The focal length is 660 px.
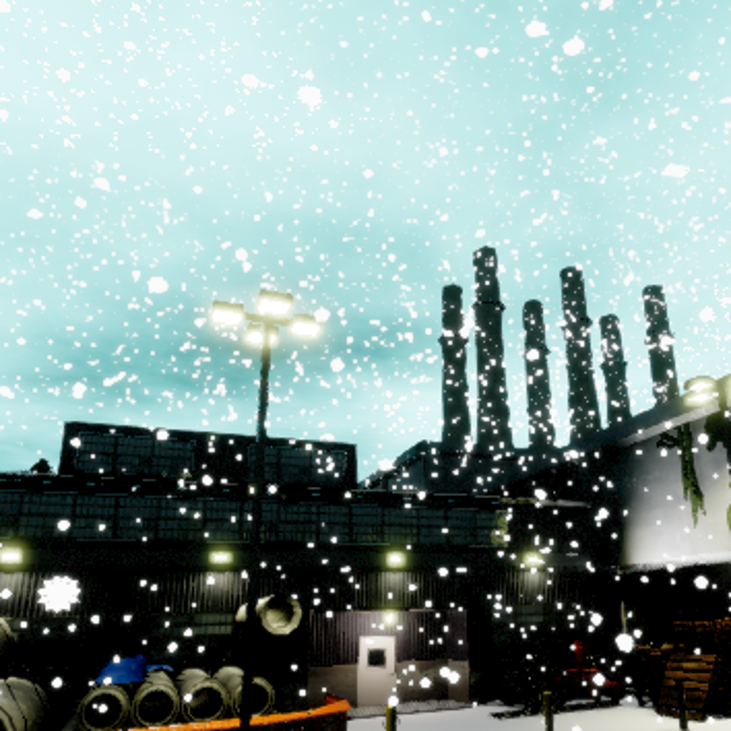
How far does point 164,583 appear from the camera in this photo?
2188 cm

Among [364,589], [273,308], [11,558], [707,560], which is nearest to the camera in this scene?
[273,308]

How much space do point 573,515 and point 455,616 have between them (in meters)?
6.69

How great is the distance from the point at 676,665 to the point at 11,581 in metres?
20.4

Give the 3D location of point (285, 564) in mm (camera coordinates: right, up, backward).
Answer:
(-2655, -7104, -23092)

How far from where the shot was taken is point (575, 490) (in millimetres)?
30413

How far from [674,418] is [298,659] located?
16.0 meters

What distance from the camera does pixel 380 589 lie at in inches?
932

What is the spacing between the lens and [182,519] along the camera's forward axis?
75.1 feet

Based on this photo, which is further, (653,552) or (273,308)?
(653,552)

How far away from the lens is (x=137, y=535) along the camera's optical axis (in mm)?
22322

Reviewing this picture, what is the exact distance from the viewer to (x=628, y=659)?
25.7m

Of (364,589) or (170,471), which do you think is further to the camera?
(170,471)

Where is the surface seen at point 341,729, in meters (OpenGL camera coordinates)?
(-0.53, -8.86, -15.41)

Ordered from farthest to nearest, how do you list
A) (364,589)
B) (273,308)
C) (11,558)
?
(364,589)
(11,558)
(273,308)

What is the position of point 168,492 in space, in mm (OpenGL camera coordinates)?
(-6423, -4435, -22938)

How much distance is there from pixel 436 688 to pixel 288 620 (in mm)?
10034

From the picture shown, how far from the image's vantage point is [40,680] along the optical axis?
2006 cm

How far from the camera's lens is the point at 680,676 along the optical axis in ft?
60.7

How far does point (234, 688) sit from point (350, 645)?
9190mm

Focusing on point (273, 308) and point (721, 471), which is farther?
point (721, 471)

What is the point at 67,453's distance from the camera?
25.4m

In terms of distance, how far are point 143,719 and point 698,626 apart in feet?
51.9
